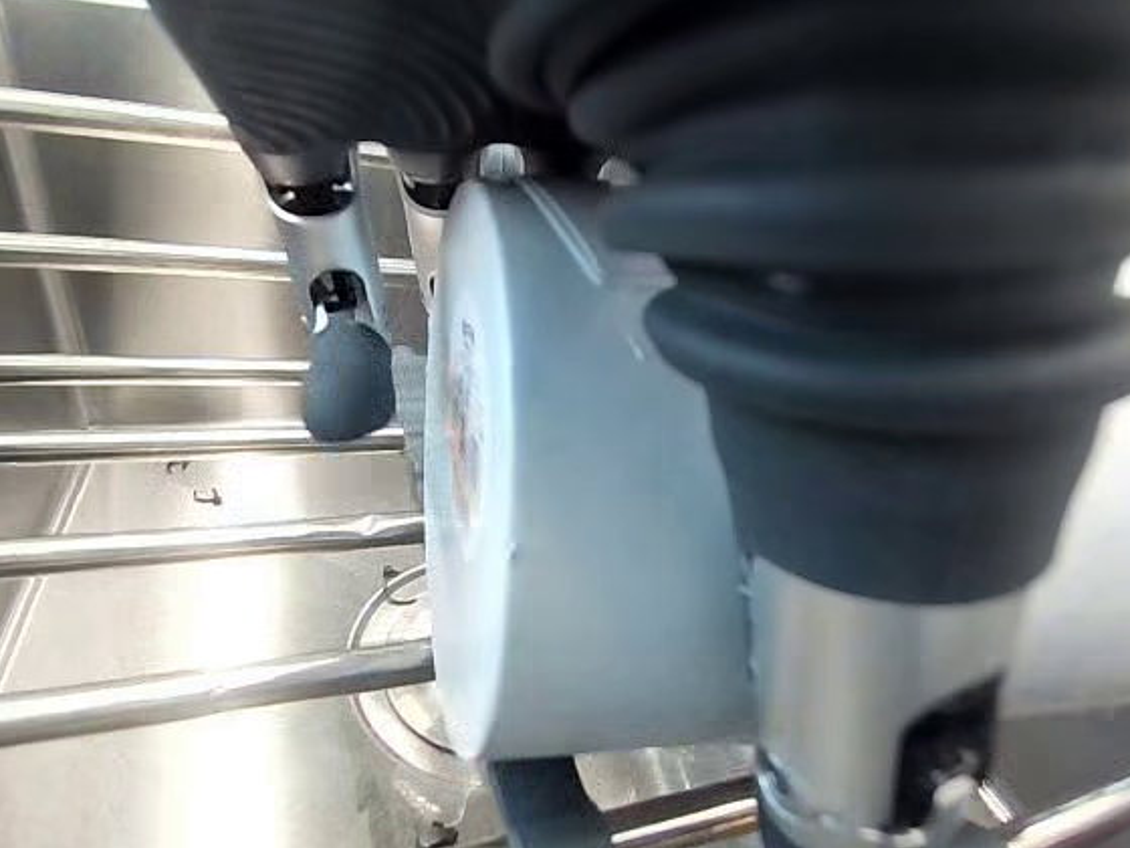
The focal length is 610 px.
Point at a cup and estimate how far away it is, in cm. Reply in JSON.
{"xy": [574, 525], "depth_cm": 7.4}
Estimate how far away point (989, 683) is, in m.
0.065
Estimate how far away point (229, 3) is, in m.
0.071
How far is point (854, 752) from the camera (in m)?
0.067
